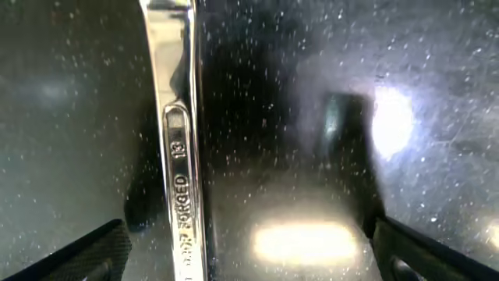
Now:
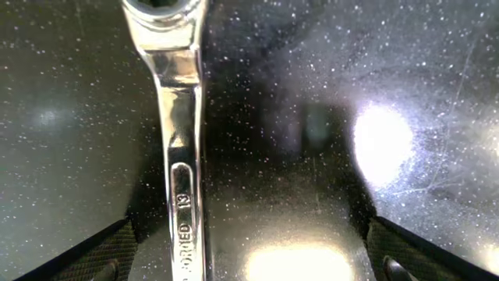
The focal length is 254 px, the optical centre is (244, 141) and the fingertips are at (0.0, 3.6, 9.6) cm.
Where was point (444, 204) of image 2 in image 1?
[468, 160]
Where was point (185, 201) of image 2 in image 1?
[181, 150]
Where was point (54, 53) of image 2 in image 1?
out of view
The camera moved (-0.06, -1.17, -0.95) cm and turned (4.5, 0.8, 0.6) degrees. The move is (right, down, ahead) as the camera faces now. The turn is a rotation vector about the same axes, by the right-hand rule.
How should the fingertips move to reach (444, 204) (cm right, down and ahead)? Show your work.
Match in image 1: (468, 160)
Lens distortion: small
Without the rotation = (468, 160) rotated by (-4.5, -0.8, -0.6) degrees = (464, 178)
Disparity in y = 178 - 204 = -26 px
Pixels from centre = 178 - 141 = 37 px
Depth = (focal length · move down - pixels from centre · move ahead) / disparity = (254 · (-1.17) - 37 · (-0.95)) / (-26) = (-297.18 - (-35.15)) / (-26) = -262.03 / (-26) = 10.1 cm
Right of the camera ≈ 8.1 cm
Down from the camera ≈ 2.6 cm
From the fingertips = (right, down, depth) - fingertips = (8.1, 2.6, 10.1) - (0.0, 3.6, 9.6) = (8.1, -1.0, 0.5) cm
Between the fingers? no
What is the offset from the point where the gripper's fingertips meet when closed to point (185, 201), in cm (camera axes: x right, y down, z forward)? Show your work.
Match in image 1: (181, 150)
Lens distortion: small
Without the rotation = (181, 150) rotated by (-4.5, -0.8, -0.6) degrees = (177, 171)
Disparity in y = 171 - 201 = -30 px
Pixels from centre = 171 - 141 = 30 px
Depth = (focal length · move down - pixels from centre · move ahead) / disparity = (254 · (-1.17) - 30 · (-0.95)) / (-30) = (-297.18 - (-28.5)) / (-30) = -268.68 / (-30) = 9.0 cm
Right of the camera = (x - centre x) · depth / focal length = (185 - 244) · 9.0 / 254 = -2.1 cm
Down from the camera = (y - centre y) · depth / focal length = (201 - 141) · 9.0 / 254 = 2.1 cm
From the fingertips = (right, down, depth) - fingertips = (-2.1, 2.1, 9.0) - (0.0, 3.6, 9.6) = (-2.1, -1.5, -0.6) cm
Between the fingers? maybe
